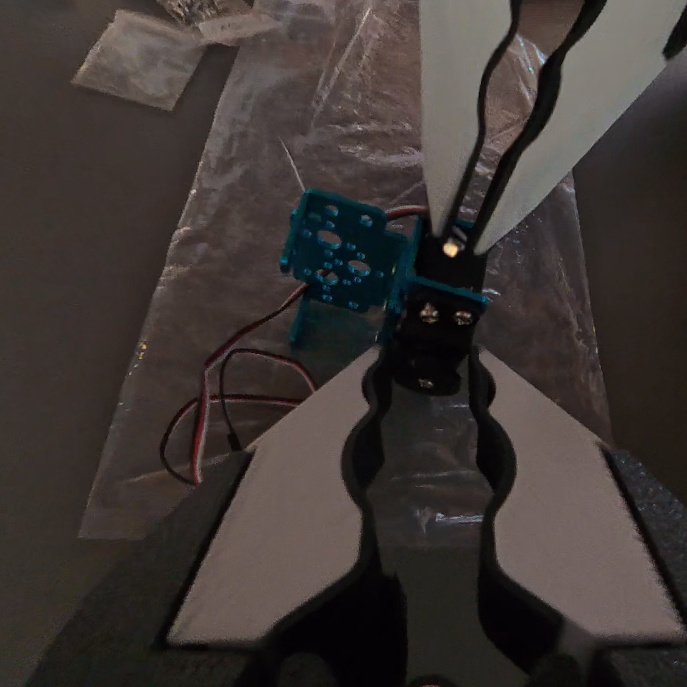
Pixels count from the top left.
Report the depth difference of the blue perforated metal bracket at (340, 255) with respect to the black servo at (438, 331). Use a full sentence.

Subtracting the depth of the black servo at (438, 331) from that of the blue perforated metal bracket at (340, 255) gives 23mm.

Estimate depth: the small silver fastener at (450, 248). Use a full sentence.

The small silver fastener at (450, 248) sits 140mm from the camera.

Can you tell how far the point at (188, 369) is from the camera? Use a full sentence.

The point at (188, 369) has a depth from the camera of 182mm.

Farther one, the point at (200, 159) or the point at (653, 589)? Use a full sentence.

In terms of distance to the camera, between the point at (200, 159) and the point at (653, 589) the larger belongs to the point at (200, 159).

